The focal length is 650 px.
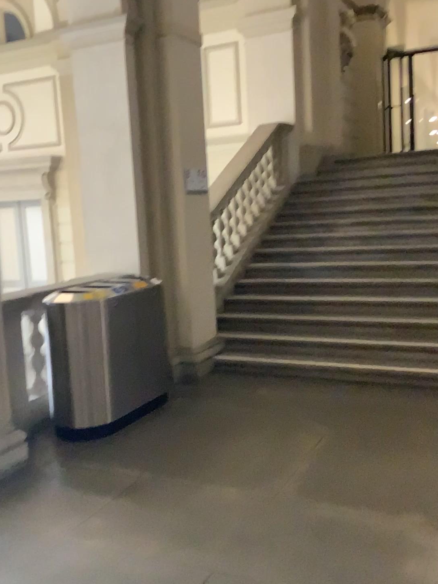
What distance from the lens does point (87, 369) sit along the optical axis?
174 inches

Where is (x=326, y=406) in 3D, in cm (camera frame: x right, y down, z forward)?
(80, 84, 485)

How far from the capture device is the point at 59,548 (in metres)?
3.07

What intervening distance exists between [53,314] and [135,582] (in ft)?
6.85

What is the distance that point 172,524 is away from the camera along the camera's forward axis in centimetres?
325

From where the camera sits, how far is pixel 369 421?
4528 mm

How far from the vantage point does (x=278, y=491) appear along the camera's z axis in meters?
3.57

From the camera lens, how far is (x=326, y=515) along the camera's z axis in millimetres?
3272

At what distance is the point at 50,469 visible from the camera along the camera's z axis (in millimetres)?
3980

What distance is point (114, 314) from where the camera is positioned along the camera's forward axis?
459 cm

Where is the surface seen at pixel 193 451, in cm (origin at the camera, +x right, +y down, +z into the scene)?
(-16, 102, 416)

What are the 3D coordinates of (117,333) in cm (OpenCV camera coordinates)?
(-73, 30, 464)

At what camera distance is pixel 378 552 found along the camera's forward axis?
2.91 m
